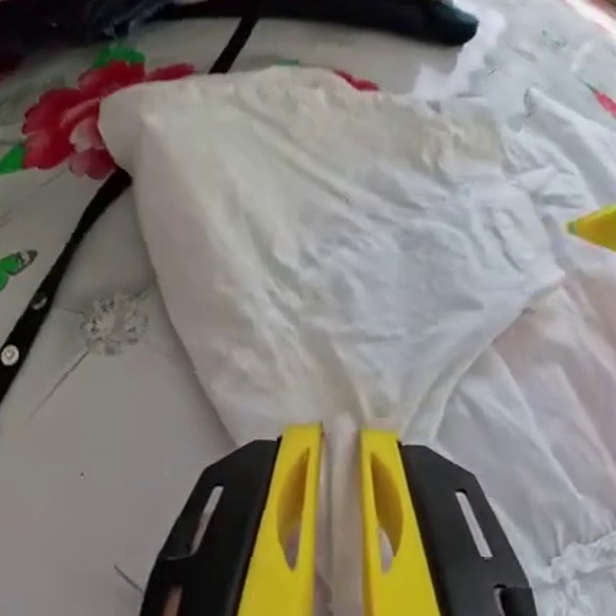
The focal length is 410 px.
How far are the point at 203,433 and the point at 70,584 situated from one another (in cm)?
12.8

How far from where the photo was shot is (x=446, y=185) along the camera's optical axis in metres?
0.354

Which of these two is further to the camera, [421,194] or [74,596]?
[421,194]

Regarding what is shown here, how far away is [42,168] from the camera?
326 millimetres

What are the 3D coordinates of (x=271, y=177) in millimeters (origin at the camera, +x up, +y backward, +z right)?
(96, -299, -27)

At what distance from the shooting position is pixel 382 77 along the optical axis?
47.4cm

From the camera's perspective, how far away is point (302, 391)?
234 millimetres

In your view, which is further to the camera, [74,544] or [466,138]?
[466,138]

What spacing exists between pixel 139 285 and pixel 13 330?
0.095 meters

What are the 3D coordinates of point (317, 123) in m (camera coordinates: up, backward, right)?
(0.158, -0.340, 0.005)

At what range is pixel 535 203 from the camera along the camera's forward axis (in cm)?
38.8

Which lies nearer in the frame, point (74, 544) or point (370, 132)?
point (74, 544)

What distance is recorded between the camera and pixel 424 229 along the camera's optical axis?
320 millimetres

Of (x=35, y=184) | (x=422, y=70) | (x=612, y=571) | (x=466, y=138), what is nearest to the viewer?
(x=612, y=571)

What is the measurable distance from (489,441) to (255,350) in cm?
16.5

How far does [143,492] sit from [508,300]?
0.961 feet

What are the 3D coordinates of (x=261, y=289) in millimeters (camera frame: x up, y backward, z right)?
(12, -254, -29)

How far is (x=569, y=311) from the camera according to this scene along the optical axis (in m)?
0.315

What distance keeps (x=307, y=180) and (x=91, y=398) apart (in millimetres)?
214

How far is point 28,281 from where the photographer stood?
272mm

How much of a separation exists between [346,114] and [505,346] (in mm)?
243

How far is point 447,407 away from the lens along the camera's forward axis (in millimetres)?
251

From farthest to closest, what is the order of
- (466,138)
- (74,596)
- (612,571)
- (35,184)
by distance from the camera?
(466,138) > (35,184) > (612,571) > (74,596)
